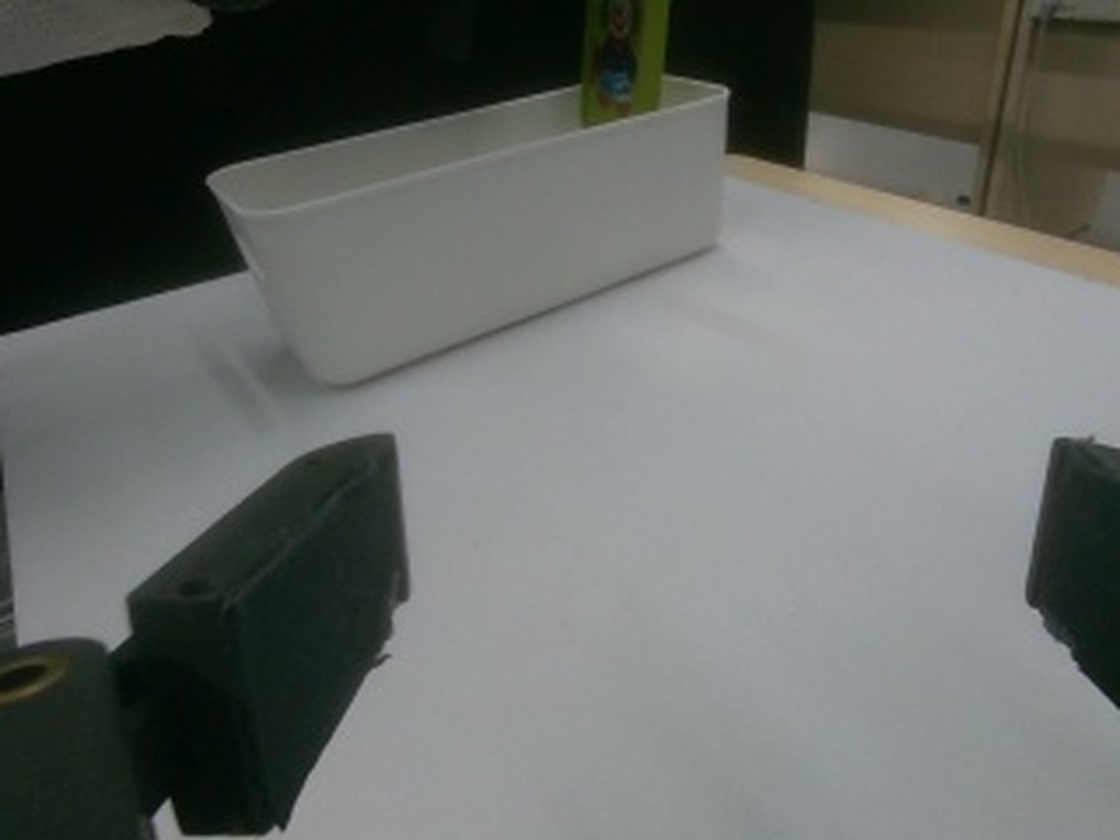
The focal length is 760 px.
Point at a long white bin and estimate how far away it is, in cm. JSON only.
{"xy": [428, 229], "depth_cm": 35.9}
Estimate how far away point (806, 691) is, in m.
0.223
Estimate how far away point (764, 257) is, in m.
0.472
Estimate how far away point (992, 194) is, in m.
1.743
